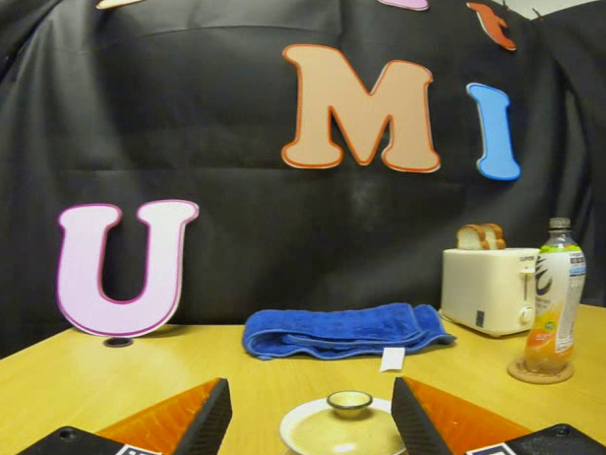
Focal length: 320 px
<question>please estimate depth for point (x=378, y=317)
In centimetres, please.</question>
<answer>56.1 cm</answer>
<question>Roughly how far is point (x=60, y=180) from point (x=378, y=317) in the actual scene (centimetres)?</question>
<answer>75.2 cm</answer>
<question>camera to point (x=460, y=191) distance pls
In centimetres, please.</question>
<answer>70.0 cm</answer>
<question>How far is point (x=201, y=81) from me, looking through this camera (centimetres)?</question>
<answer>59.8 cm</answer>
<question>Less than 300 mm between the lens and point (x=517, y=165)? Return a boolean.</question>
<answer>false</answer>
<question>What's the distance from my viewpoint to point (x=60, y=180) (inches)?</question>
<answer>21.4 in</answer>
